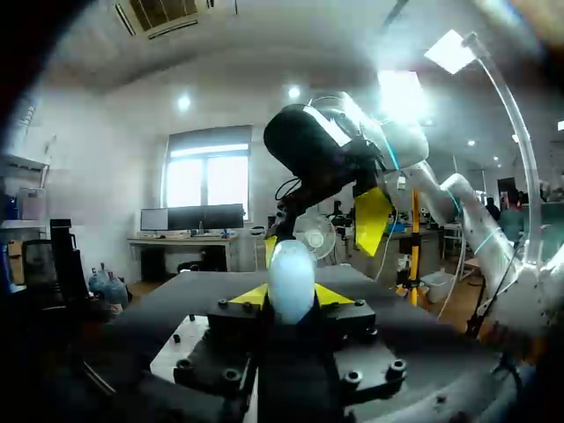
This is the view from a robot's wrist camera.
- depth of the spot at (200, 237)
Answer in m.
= 2.096
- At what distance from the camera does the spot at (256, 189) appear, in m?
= 2.764
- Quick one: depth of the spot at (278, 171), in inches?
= 110.3
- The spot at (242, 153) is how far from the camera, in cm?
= 280.7
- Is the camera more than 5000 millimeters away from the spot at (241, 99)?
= No
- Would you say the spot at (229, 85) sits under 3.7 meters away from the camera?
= Yes
